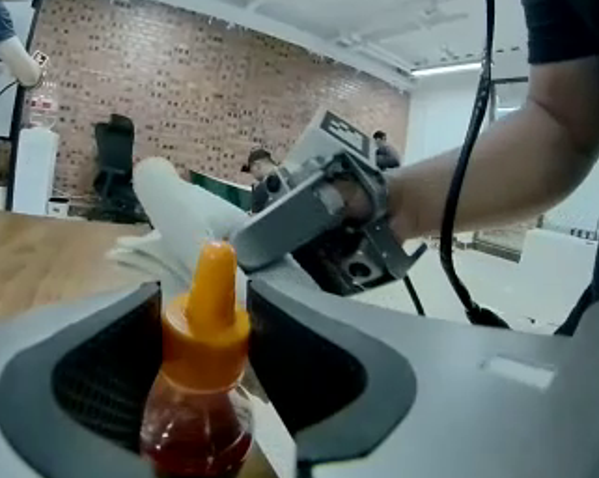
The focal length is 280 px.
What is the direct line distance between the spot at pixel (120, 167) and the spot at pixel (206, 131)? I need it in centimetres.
114.9 centimetres
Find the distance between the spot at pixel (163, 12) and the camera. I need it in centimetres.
213.8 centimetres
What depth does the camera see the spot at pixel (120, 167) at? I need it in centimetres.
207.8 centimetres
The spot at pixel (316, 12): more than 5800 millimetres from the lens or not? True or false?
false
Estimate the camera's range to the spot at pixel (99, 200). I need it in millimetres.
2334 millimetres
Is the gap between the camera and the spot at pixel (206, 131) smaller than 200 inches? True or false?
true
